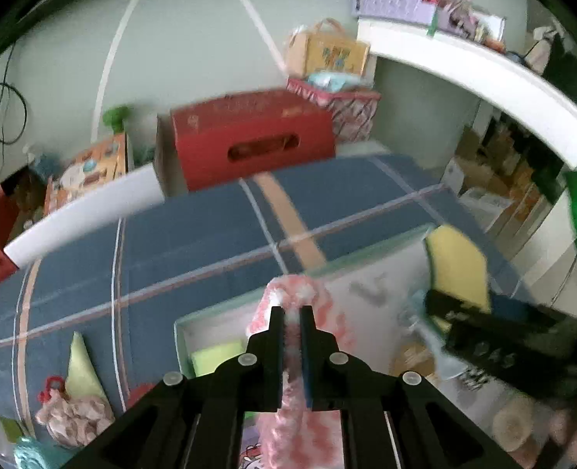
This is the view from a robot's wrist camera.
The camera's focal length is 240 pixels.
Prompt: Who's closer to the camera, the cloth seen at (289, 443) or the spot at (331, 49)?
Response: the cloth seen at (289, 443)

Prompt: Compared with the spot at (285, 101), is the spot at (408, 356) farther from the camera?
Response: no

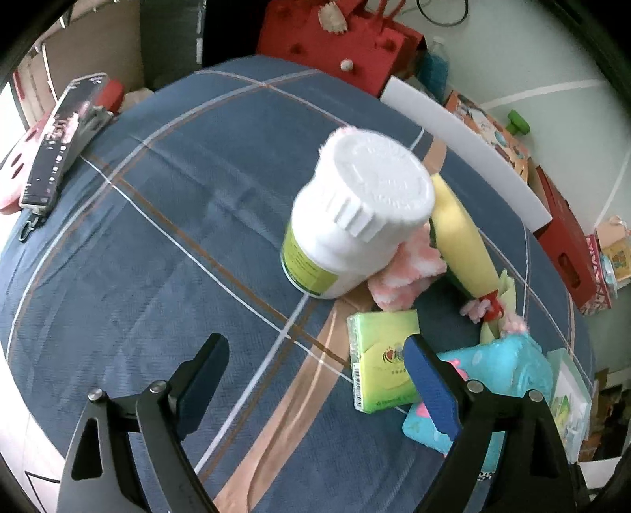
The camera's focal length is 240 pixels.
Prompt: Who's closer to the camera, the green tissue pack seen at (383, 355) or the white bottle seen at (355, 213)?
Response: the white bottle

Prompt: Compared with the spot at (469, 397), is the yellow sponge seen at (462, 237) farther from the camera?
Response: yes

